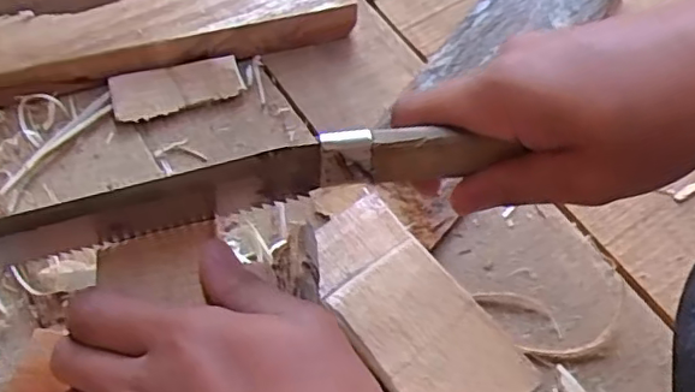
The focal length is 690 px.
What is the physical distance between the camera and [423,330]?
0.34 m

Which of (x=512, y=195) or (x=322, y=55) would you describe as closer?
(x=512, y=195)

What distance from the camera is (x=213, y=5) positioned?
439 millimetres

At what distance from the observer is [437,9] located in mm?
474

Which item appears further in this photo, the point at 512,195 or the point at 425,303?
the point at 425,303

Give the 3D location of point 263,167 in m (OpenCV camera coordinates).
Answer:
(-0.031, -0.010, 0.256)

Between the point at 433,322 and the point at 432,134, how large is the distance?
12.3cm

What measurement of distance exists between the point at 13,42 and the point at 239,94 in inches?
5.52

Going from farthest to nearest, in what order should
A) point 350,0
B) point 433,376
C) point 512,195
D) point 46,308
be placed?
point 350,0, point 46,308, point 433,376, point 512,195

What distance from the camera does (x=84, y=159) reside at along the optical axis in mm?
411

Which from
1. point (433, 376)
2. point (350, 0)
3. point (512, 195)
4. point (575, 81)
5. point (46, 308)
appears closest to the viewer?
point (575, 81)

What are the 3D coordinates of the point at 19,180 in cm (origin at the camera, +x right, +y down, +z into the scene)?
(-19.0, -0.9, 40.2)

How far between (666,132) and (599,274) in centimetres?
16.3

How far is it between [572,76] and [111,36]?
11.87 inches

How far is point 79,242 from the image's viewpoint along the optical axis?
11.26 inches

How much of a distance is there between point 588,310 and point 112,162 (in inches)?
10.95

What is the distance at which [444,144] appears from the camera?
252 mm

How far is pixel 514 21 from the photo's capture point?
1.457 feet

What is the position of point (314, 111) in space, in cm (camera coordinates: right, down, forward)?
(-2.0, -5.2, 42.7)

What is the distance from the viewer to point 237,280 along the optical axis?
25.7 centimetres

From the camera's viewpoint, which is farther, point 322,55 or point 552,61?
point 322,55

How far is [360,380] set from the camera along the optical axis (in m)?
0.22

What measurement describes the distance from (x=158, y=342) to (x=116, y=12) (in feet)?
0.90
